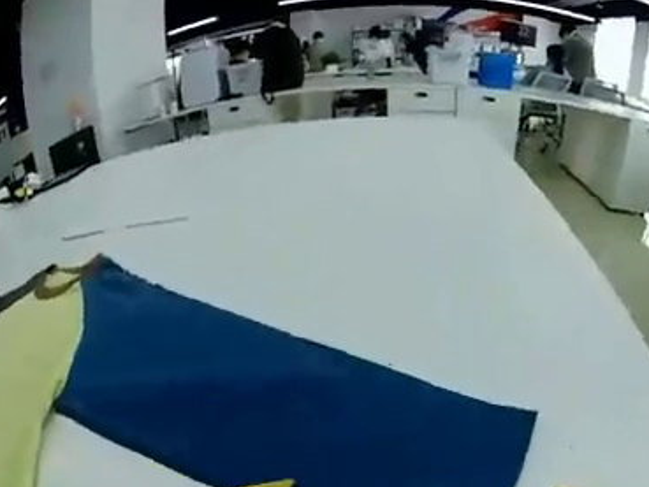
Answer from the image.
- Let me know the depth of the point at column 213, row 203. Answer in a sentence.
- From where the picture was taken, the point at column 213, row 203 is about 51.7 cm away.
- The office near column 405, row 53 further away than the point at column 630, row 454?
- Yes
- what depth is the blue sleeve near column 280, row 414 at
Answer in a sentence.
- The blue sleeve near column 280, row 414 lies at roughly 18.1 cm from the camera.
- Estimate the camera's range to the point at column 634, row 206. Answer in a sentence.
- Along the camera's viewing axis, the point at column 634, row 206 is 204.8 cm out.
